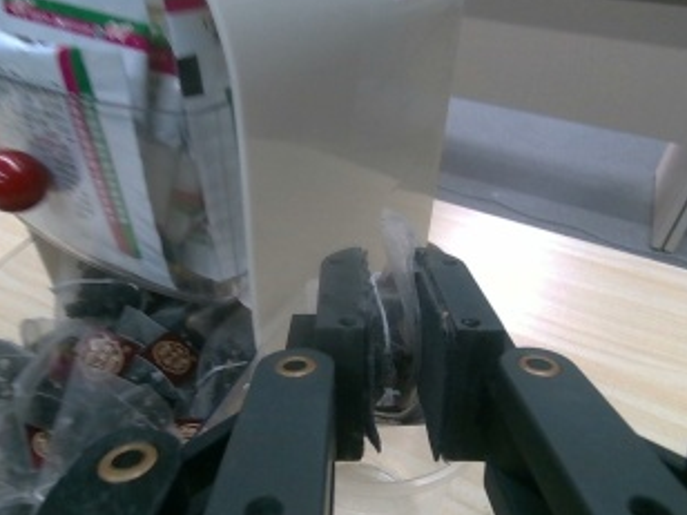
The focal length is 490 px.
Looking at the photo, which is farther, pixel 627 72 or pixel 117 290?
pixel 627 72

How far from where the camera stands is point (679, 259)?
1.418 m

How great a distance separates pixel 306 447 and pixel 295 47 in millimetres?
95

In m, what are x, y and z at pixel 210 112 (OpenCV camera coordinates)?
(-0.032, -0.035, 0.116)

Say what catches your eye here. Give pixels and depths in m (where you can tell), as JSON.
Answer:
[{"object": "small clear sachet", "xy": [391, 322]}, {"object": "red knob", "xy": [12, 179], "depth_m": 0.129}]

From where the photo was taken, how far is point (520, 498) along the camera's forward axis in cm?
6.9

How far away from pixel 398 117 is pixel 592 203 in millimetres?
1695

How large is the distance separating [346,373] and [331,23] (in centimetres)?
9.4

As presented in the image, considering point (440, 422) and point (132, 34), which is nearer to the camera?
point (440, 422)

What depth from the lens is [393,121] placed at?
0.184 meters

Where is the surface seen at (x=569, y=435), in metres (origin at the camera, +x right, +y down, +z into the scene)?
(0.026, 0.021, 0.056)

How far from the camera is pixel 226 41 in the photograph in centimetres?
9.8

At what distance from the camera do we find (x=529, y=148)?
6.509 feet

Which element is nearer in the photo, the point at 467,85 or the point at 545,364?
the point at 545,364

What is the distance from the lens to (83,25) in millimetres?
134

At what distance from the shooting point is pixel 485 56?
1341 mm

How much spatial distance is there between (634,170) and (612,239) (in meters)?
0.541

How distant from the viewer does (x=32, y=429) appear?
17.6 centimetres
